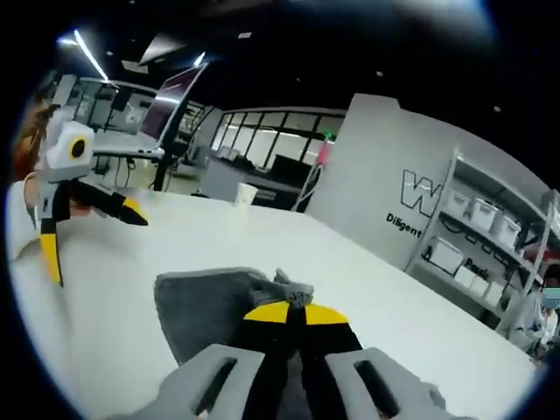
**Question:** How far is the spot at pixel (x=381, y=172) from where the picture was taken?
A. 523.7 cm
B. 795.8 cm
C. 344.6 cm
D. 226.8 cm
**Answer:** D

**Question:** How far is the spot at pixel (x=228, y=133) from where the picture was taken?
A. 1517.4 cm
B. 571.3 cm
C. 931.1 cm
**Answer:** B

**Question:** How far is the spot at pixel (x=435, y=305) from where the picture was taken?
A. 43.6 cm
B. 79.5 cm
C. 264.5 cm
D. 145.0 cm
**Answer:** A

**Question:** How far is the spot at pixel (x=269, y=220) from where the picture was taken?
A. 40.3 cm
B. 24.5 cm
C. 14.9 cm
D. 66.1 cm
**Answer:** D

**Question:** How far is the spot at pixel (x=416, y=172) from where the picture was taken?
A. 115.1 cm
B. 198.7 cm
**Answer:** B

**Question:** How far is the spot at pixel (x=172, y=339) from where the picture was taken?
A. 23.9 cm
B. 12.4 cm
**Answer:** B

